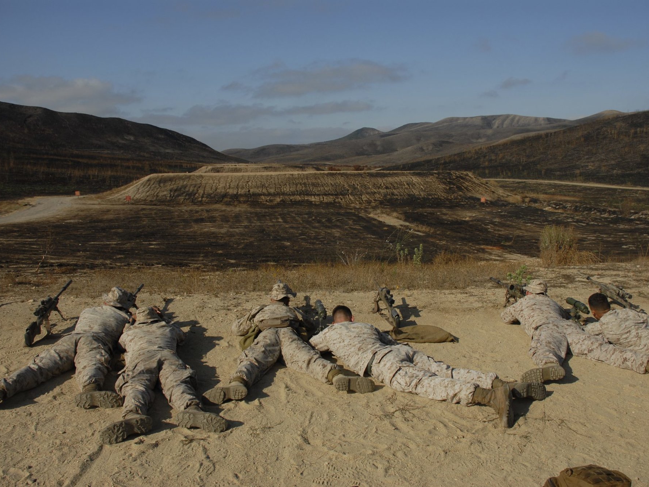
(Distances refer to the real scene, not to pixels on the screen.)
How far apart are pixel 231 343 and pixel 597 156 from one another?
48049mm

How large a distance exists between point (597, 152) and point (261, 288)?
46943 mm

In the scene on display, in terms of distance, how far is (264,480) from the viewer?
3606 millimetres

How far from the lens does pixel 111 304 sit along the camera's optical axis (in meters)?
6.07

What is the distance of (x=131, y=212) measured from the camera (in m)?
25.1

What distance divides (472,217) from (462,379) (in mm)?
21394

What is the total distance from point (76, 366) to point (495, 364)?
14.5 ft

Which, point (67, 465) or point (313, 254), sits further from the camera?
point (313, 254)

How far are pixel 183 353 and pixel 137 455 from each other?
2.13m

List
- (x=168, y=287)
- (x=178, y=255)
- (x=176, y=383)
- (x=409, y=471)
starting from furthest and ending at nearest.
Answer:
1. (x=178, y=255)
2. (x=168, y=287)
3. (x=176, y=383)
4. (x=409, y=471)

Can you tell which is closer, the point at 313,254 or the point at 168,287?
the point at 168,287

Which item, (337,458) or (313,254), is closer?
(337,458)

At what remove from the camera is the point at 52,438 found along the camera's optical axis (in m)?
4.13

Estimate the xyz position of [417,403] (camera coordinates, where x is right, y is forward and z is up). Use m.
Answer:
(0.86, 4.67, -1.48)

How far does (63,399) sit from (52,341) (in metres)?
1.67

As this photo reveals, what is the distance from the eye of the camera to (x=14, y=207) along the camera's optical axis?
89.0ft

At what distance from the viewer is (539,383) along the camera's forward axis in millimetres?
4612

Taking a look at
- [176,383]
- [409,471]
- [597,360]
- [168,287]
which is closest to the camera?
[409,471]

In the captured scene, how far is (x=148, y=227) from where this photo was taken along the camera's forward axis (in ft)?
68.1

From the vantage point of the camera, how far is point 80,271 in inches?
495

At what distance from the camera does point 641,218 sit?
23154mm

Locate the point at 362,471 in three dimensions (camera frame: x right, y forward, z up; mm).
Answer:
(275, 3670, -1652)

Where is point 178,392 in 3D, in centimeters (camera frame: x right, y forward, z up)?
(-129, 453, -133)
